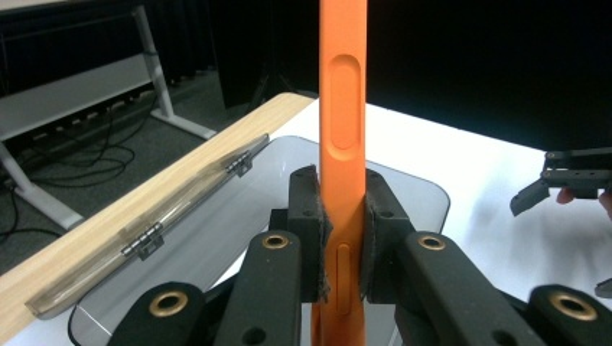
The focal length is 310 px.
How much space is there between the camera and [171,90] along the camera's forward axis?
2094 millimetres

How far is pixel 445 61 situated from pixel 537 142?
443mm

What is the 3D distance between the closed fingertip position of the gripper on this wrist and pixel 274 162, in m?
0.22

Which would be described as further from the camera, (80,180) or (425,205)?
(80,180)

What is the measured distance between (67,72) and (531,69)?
1.84m

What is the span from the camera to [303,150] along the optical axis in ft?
1.05

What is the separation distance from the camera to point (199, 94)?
2.06m

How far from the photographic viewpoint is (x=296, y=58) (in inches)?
59.95

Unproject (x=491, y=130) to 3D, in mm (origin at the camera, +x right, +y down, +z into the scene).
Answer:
(704, -163, 1183)

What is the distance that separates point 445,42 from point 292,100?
78.8 centimetres

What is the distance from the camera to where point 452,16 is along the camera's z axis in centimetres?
106.6

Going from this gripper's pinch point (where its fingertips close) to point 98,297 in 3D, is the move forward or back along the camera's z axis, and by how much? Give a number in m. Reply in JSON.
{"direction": "forward", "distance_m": 0.081}

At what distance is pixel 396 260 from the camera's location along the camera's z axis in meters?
0.08

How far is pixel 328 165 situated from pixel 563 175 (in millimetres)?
326

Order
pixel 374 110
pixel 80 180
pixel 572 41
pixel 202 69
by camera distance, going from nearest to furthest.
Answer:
pixel 374 110, pixel 572 41, pixel 80 180, pixel 202 69

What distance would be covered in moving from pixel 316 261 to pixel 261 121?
19.89 inches

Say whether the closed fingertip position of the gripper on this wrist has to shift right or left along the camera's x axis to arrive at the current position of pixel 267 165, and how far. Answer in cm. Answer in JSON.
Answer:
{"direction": "left", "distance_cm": 5.0}

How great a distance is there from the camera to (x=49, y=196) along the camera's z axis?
1290mm

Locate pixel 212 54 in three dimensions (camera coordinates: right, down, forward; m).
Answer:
(-0.696, -0.892, 2.333)

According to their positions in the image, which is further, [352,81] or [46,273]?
[46,273]

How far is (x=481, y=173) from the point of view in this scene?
1.426 feet

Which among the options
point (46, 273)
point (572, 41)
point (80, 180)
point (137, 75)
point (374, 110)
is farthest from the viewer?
point (137, 75)

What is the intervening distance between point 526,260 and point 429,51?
1.02 meters

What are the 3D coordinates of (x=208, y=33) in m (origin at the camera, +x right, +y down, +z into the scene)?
(-0.697, -0.998, 2.229)

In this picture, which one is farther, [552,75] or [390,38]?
[390,38]

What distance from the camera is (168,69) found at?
2.07m

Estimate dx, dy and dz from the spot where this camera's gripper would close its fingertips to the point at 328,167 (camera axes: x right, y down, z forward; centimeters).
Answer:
(-0.4, -0.9, -3.0)
